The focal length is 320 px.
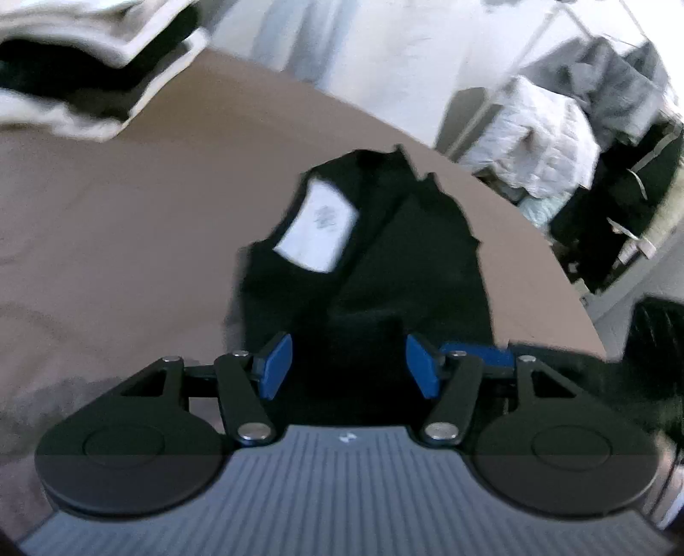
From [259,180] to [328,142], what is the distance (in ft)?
0.67

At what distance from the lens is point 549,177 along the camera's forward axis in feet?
3.67

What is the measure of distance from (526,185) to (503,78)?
1.567ft

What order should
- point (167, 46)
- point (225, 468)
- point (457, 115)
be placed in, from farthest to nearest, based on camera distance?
point (457, 115) → point (167, 46) → point (225, 468)

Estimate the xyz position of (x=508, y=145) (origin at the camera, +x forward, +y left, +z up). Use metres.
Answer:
(1.069, -0.649, 0.469)

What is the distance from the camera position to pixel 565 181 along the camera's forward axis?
3.547 ft

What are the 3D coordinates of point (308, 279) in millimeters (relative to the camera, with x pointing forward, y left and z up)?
(271, 31, -13)

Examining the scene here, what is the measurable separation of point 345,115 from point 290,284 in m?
0.53

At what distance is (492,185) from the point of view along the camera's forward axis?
132.2 cm

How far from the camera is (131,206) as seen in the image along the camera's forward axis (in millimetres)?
221

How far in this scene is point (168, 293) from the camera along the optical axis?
19.5cm

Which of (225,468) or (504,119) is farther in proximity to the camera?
(504,119)

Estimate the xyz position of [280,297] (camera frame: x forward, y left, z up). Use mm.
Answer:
(243, 50, -26)

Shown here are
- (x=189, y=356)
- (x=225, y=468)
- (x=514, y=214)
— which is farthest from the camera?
(x=514, y=214)

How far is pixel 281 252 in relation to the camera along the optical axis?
0.912ft

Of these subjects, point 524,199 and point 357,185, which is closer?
point 357,185

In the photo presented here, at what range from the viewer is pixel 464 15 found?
77.5cm

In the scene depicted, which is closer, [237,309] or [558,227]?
[237,309]

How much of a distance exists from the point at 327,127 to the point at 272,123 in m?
0.13

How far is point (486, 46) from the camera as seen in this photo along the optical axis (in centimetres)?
99.4

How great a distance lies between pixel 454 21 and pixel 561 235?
1.04 metres

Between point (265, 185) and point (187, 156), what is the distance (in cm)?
9.4

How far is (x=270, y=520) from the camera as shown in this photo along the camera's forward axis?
0.04 m
